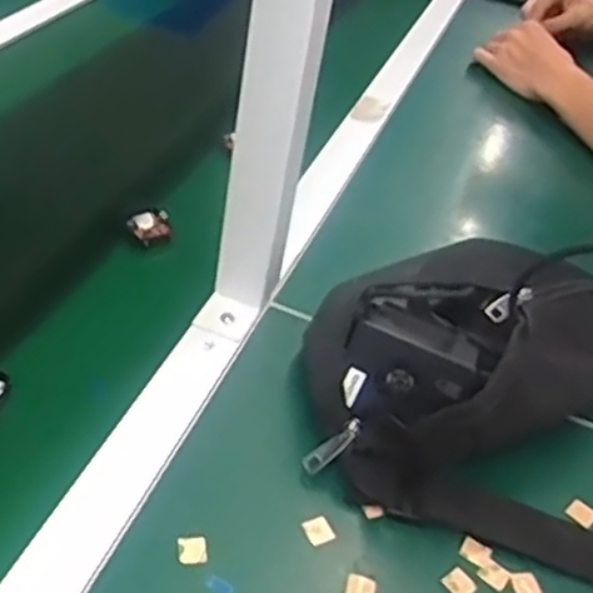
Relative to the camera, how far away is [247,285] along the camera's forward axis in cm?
62.6

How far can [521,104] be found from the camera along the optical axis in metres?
1.034

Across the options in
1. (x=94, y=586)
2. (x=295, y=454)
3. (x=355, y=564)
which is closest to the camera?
(x=94, y=586)

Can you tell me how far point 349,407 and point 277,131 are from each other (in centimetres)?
18.6

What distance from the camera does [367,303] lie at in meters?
0.538

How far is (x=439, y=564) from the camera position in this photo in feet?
1.635

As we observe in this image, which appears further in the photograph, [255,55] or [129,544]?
[255,55]

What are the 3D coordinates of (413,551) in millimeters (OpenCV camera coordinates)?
(67, 147, 502)

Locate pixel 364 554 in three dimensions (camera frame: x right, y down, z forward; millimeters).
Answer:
(38, 147, 493)

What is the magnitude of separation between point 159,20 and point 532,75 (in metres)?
0.588

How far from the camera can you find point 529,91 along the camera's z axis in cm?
102.4

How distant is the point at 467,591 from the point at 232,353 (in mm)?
217

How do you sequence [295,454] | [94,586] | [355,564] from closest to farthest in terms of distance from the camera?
1. [94,586]
2. [355,564]
3. [295,454]

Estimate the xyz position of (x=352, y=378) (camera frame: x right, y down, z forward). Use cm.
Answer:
(3.3, 5.0, 52.4)

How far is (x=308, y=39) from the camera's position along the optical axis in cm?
50.2

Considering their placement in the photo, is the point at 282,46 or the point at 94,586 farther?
the point at 282,46

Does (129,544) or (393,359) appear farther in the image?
(393,359)

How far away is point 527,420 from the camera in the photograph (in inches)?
21.52

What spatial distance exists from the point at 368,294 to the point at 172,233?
0.227 m

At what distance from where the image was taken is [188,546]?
47.3 centimetres

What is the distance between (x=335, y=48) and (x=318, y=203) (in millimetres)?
1960

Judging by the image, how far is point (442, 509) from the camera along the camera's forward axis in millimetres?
518

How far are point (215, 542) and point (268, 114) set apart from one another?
26.9 centimetres
